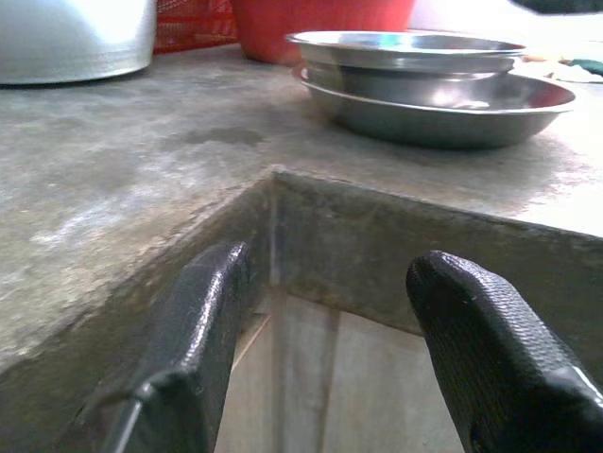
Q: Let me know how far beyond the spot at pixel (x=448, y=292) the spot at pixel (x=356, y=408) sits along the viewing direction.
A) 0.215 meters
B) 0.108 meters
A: A
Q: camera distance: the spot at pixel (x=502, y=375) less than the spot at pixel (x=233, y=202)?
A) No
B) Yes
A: B
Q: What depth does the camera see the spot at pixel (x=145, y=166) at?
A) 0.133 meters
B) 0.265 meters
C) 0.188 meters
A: C
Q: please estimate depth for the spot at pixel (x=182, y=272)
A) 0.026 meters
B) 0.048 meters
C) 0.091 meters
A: C
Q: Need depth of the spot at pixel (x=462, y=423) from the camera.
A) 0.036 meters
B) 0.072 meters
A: B
